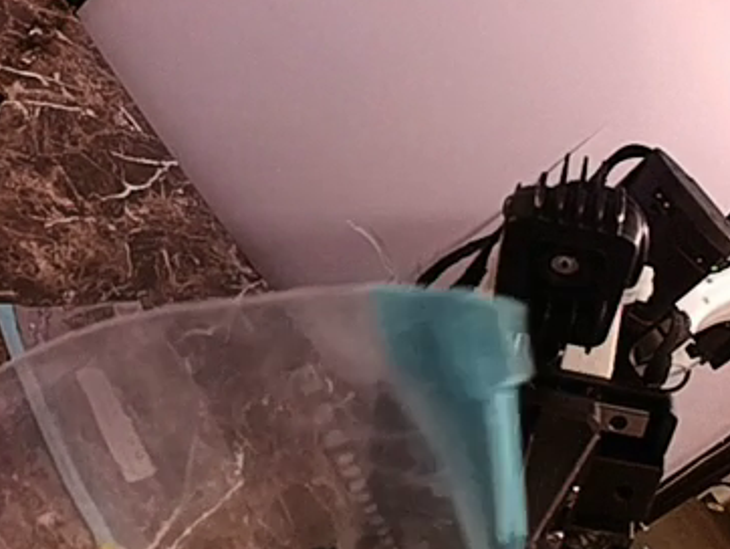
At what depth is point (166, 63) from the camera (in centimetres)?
86.5

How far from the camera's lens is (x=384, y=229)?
0.828 metres

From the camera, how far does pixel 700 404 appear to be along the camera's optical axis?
76.2cm

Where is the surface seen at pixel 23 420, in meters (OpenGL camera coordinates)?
(-0.221, -0.098, -0.406)

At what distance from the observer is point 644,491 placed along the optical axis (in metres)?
0.216

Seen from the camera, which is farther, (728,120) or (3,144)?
(728,120)

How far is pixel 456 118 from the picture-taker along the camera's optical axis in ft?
2.561

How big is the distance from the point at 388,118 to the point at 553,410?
0.637 m

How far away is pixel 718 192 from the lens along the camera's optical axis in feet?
2.343

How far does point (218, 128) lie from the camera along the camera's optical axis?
86.0 cm

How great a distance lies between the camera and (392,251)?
832 millimetres

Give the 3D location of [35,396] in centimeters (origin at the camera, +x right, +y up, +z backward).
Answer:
(-21.9, -8.4, -42.2)

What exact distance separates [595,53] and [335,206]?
0.358 metres

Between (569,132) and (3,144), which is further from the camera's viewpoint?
(569,132)

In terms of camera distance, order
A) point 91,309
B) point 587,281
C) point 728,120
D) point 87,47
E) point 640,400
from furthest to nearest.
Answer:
1. point 87,47
2. point 728,120
3. point 91,309
4. point 640,400
5. point 587,281

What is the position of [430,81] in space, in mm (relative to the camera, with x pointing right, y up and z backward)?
(75, 223, -780)

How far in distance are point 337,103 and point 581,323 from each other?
66.5cm

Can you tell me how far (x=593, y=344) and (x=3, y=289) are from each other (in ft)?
1.378

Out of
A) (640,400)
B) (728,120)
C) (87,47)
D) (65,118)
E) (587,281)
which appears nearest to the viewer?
(587,281)

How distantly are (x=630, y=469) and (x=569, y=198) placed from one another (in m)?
0.103

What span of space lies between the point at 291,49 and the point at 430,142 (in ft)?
0.684

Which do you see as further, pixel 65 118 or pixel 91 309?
pixel 65 118

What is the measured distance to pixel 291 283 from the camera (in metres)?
0.873
